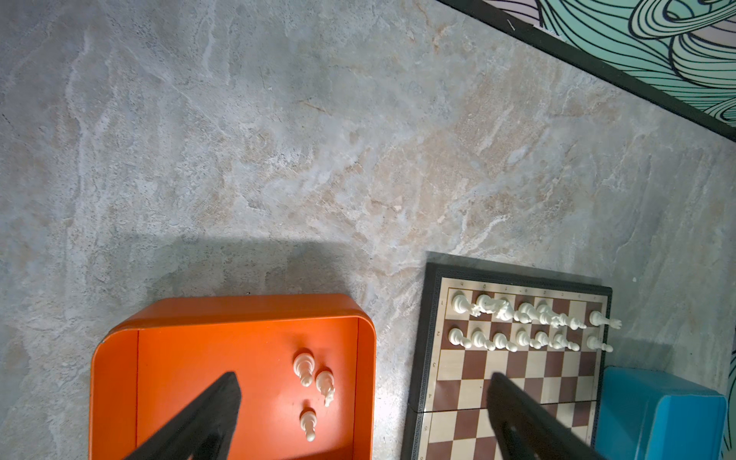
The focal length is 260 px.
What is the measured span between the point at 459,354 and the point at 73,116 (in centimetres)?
39.3

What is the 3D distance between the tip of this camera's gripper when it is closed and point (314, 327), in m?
0.165

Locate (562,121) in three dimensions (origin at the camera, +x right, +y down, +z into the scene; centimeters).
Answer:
(26.2, -14.0, 33.9)

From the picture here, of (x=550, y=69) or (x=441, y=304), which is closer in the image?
(x=441, y=304)

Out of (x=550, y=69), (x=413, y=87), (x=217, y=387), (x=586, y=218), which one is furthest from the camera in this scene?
(x=586, y=218)

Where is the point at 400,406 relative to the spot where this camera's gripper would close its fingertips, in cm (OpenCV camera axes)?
(4.2, 12.3, 19.0)

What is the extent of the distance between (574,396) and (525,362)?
0.344 ft

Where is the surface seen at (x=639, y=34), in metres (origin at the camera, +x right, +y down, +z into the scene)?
(0.367, -0.250, 0.343)

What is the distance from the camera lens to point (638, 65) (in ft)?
1.270

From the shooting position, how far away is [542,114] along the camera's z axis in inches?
12.92

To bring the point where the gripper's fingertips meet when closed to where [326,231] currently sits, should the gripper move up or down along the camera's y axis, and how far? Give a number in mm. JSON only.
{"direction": "up", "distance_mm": 55}

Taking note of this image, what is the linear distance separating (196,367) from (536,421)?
248 millimetres

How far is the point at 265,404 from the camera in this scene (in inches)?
9.39

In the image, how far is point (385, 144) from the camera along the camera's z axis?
268 millimetres

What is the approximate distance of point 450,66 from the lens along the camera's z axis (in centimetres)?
28.7

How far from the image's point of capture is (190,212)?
0.716ft

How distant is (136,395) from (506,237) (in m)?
0.394

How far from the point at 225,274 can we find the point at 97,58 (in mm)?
180

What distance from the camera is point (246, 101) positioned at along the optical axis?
0.228 m

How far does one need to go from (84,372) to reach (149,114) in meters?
0.196

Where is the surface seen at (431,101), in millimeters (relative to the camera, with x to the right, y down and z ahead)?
(75, -137, 281)

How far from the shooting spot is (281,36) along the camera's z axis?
23.4 centimetres

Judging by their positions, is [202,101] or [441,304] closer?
[202,101]

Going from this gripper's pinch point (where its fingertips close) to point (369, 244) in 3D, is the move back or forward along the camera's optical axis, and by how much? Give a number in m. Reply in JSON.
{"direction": "forward", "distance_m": 0.172}

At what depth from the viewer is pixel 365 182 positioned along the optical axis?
26.3 centimetres

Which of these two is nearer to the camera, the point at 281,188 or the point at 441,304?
the point at 281,188

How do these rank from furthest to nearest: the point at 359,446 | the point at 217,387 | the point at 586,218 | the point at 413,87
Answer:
the point at 586,218, the point at 413,87, the point at 359,446, the point at 217,387
